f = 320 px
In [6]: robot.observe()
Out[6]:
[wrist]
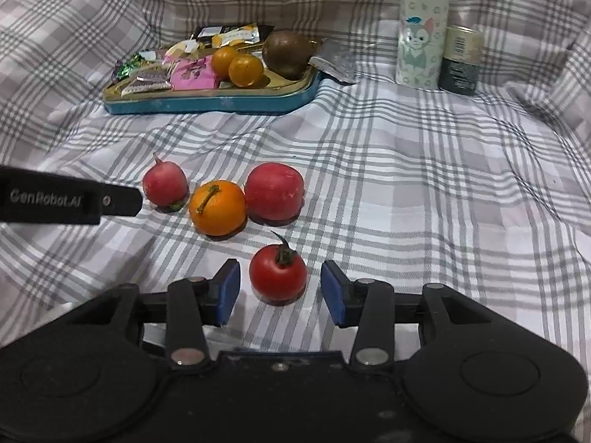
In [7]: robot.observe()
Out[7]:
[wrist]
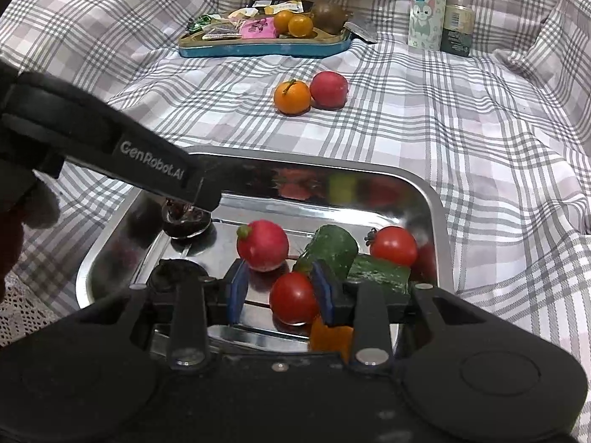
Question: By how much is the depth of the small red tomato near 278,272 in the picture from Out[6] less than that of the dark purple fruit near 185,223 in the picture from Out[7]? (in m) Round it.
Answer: 0.07

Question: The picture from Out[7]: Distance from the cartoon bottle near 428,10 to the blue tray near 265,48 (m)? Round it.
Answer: 0.29

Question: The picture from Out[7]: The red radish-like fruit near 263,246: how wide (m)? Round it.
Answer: 0.04

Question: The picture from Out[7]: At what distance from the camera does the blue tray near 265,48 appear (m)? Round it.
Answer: 0.46

